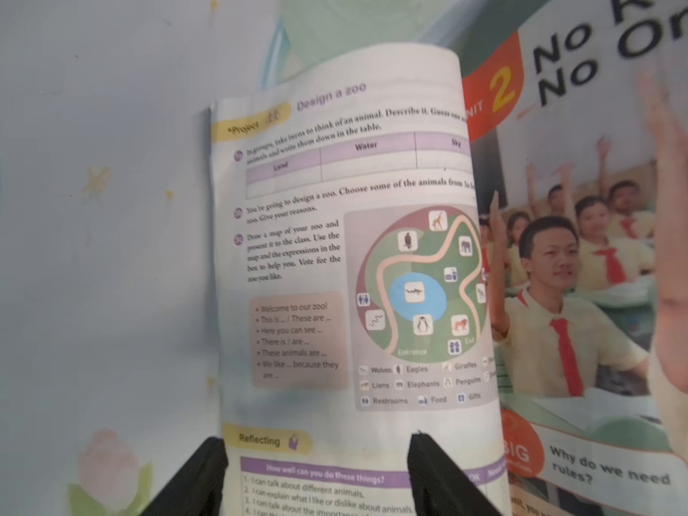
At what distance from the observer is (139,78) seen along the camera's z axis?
0.604 feet

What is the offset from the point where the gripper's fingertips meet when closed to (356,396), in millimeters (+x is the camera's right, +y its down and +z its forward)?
(14, 9, 46)

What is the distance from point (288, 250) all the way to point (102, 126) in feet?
0.513

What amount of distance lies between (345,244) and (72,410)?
0.197 metres

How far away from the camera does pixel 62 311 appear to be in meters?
0.169

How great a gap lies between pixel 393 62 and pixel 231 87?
10.1 centimetres

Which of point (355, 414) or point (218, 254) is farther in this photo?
point (218, 254)

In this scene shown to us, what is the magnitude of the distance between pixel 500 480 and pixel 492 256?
4.09 inches

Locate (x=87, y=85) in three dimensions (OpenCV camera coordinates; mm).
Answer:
(-174, -109, 185)

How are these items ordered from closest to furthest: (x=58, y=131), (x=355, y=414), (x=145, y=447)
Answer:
1. (x=355, y=414)
2. (x=145, y=447)
3. (x=58, y=131)

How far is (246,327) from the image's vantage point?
0.519 feet

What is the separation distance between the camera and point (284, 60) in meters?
0.180

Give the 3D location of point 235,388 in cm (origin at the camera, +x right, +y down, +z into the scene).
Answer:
(-6.3, 7.1, 15.9)

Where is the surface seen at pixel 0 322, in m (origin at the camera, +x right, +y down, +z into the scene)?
(-0.226, 0.039, 0.169)

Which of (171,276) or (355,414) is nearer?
(355,414)

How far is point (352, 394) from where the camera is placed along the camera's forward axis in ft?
0.457

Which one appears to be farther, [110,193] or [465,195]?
[110,193]

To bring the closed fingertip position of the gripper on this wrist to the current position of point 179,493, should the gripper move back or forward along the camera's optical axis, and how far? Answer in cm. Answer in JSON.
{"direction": "back", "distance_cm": 3.1}

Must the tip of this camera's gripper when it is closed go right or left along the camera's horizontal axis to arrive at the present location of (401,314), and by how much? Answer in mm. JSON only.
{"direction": "right", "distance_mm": 34}

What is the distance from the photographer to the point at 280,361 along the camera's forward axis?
14.9 centimetres

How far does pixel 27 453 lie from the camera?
16.1cm

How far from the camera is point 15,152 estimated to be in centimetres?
18.0

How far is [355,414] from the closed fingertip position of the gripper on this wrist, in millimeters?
52

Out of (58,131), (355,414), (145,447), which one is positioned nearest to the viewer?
(355,414)

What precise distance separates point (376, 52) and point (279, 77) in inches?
2.48

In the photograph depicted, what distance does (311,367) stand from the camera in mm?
144

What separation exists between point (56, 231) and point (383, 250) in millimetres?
212
